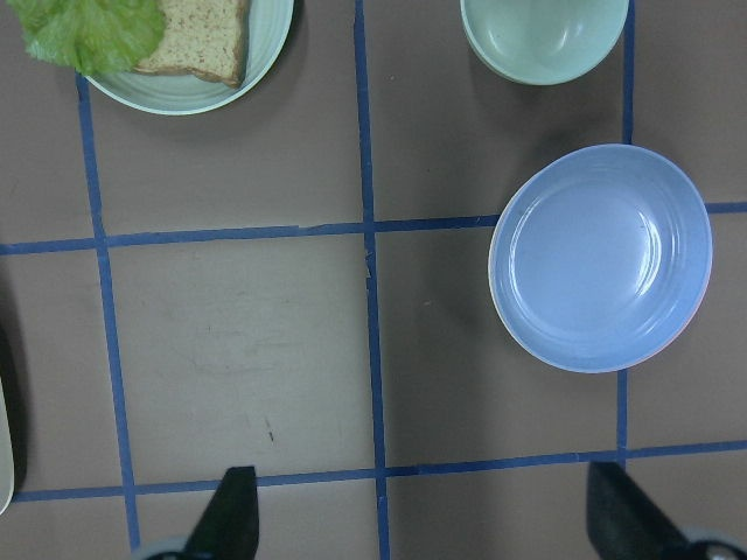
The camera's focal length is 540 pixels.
If the left half of the photo were blacked out, could you still see the part of the cream-white plate at column 154, row 93?

No

Someone sees this photo reflected in a mirror. Which half, right or left, should they look at to find the blue plate at column 602, row 245?

Left

